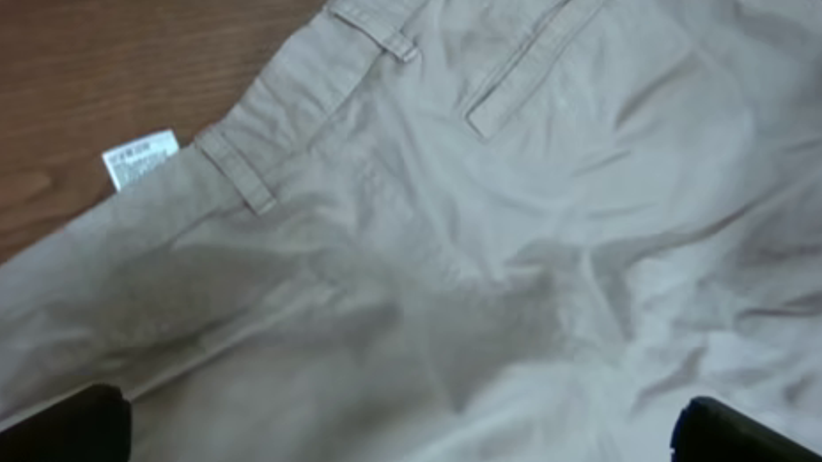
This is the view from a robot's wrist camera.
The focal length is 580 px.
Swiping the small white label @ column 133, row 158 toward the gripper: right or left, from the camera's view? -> Right.
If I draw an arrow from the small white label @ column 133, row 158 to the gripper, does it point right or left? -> Right.
